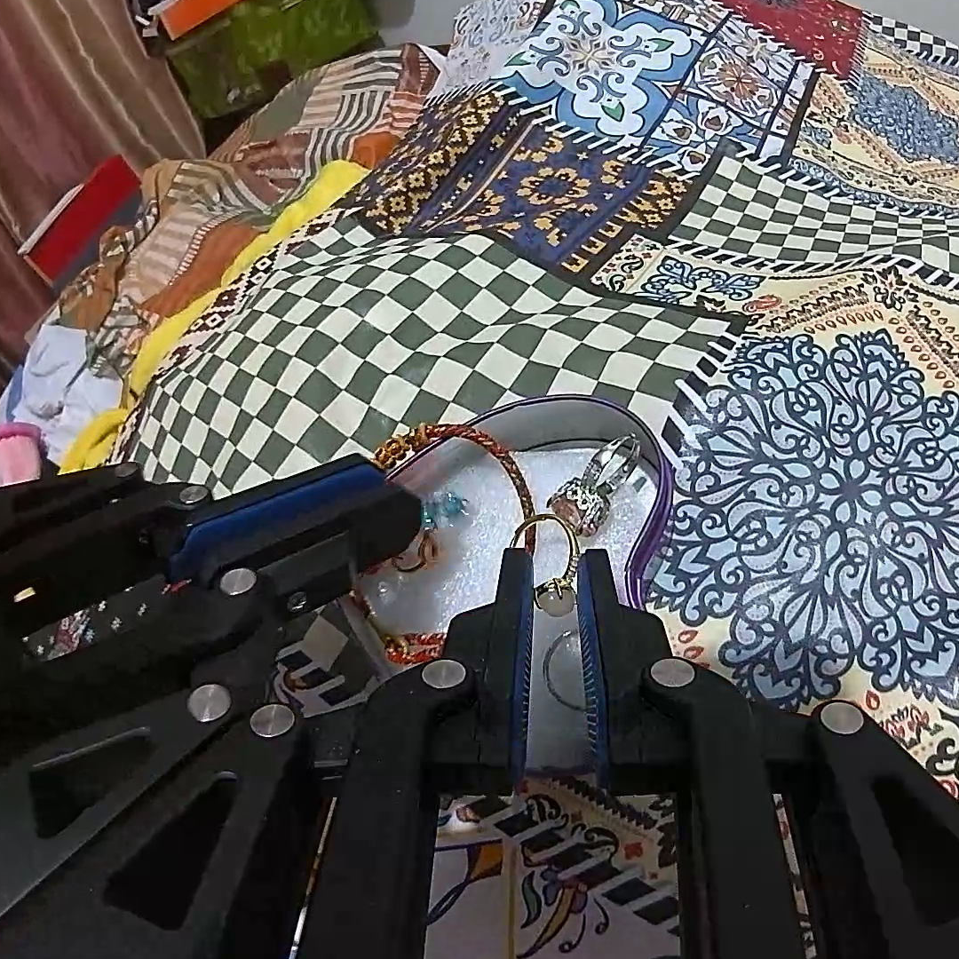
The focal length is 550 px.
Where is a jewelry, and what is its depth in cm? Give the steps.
Position in the image: (584, 501)
Edge pixels: (565, 522), (640, 448)
Size in pixels = √((640 - 565)² + (522 - 448)²) = 105 px
True size ≈ 2.8 cm
Distance from the camera = focal length × true size / size in pixels = 550 × 2.8 / 105 = 14.7 cm
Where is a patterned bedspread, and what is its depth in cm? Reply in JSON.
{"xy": [924, 328], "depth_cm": 17.4}
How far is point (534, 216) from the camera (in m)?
0.27
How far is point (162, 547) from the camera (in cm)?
10.0
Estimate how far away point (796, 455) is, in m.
0.16
